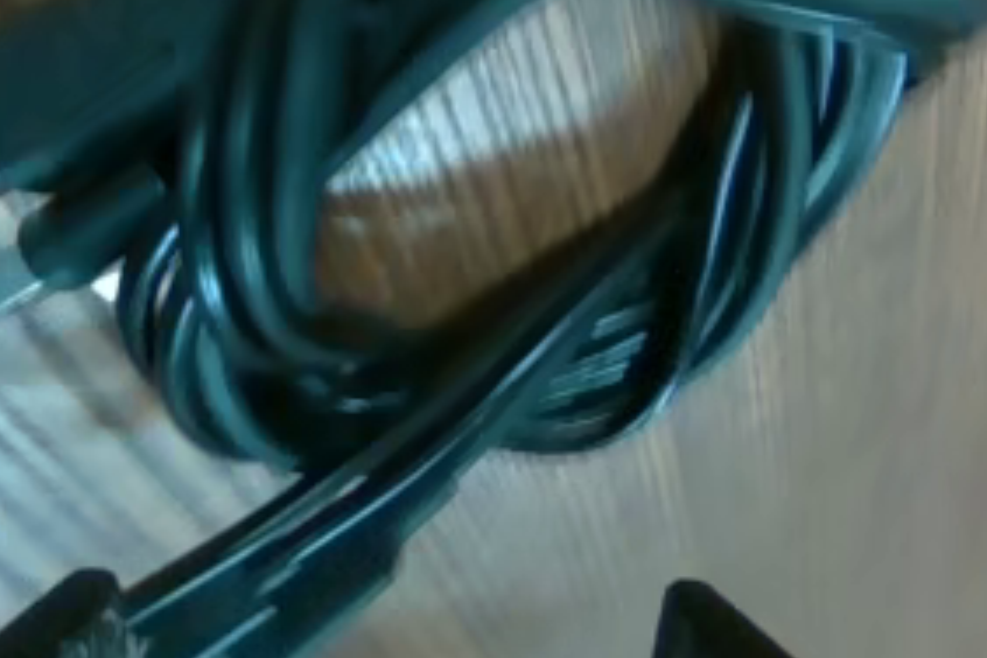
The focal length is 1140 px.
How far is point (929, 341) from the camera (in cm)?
19.9
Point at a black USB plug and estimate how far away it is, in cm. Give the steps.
Pixel: (54, 106)
Edge pixels: (39, 9), (114, 167)
Span in pixels = √((114 − 39)² + (167 − 9)²) = 175 px
Physical span ≈ 1.6 cm
Depth = focal length × physical span / span in pixels = 1140 × 1.6 / 175 = 10.4 cm
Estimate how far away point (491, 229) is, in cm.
14.4
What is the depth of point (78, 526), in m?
0.152
